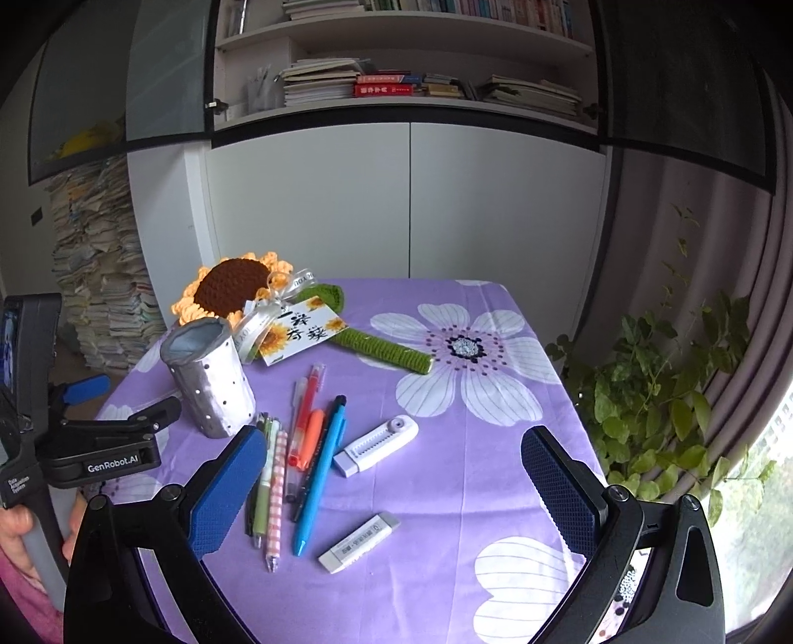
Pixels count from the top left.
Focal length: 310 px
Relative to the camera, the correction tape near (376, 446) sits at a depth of 24 centimetres.
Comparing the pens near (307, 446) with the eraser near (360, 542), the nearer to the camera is the eraser.
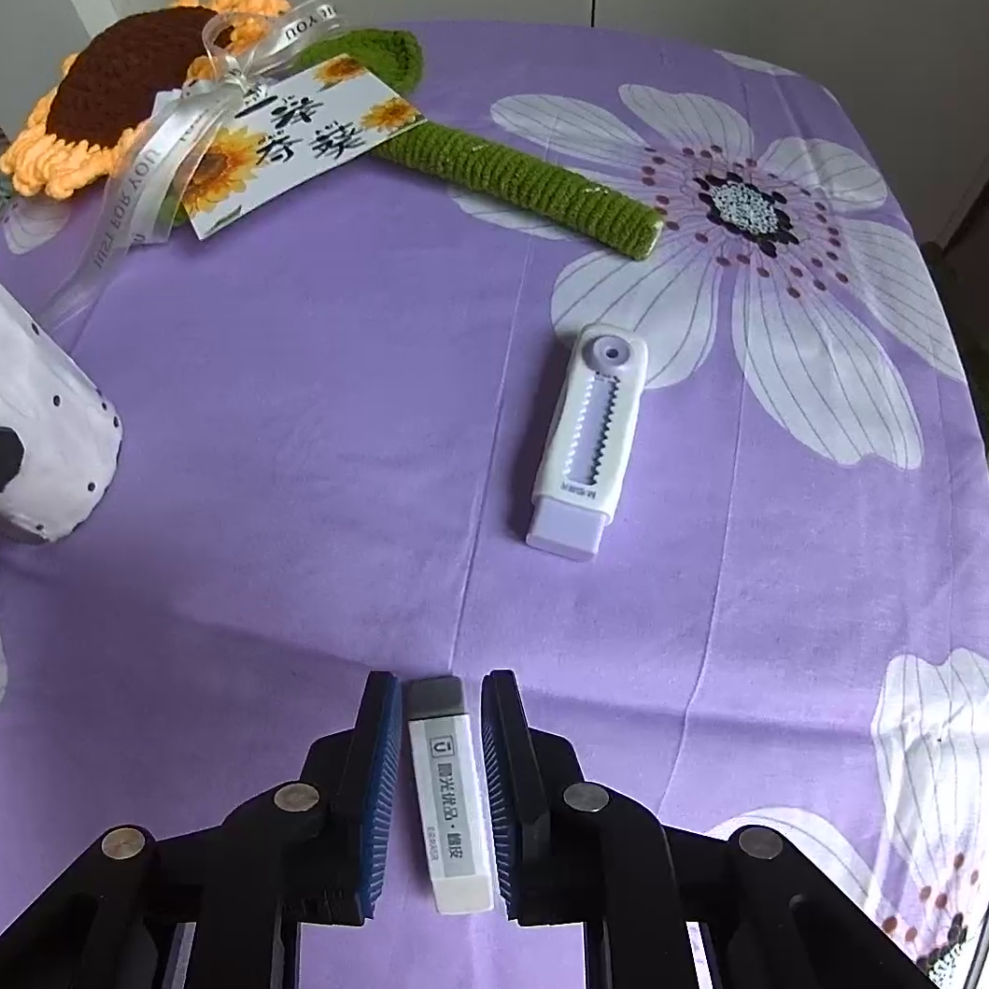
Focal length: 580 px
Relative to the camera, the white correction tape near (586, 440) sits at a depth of 16 centimetres.
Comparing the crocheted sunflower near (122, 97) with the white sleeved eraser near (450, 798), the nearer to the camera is the white sleeved eraser.
